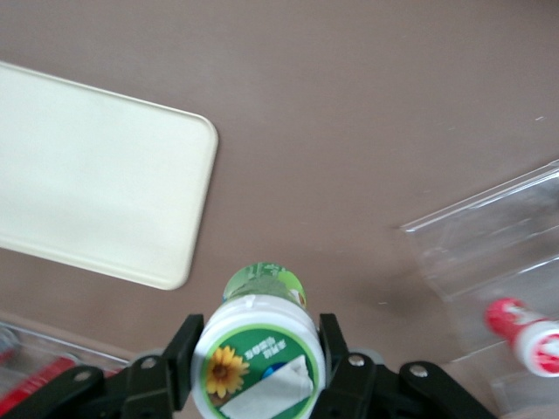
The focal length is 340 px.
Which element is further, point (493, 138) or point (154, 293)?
point (154, 293)

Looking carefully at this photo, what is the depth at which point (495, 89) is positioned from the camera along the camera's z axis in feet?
1.545

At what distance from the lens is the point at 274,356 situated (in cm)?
12.7

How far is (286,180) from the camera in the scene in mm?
496

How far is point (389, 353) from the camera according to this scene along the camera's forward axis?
53.2 centimetres

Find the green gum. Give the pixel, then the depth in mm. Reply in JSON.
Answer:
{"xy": [261, 353], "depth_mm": 127}

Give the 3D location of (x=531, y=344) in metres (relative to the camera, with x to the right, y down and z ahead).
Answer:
(0.253, 0.138, 0.341)

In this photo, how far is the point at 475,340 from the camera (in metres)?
0.524

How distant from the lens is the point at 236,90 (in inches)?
18.88

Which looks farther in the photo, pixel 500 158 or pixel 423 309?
pixel 423 309

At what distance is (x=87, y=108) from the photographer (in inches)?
19.17

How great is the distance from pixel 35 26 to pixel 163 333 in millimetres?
489

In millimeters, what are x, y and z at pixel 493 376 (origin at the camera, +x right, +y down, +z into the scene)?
(334, 267, 532)

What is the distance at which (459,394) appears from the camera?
88mm

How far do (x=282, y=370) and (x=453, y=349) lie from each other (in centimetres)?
50.8

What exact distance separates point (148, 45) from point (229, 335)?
18.84 inches
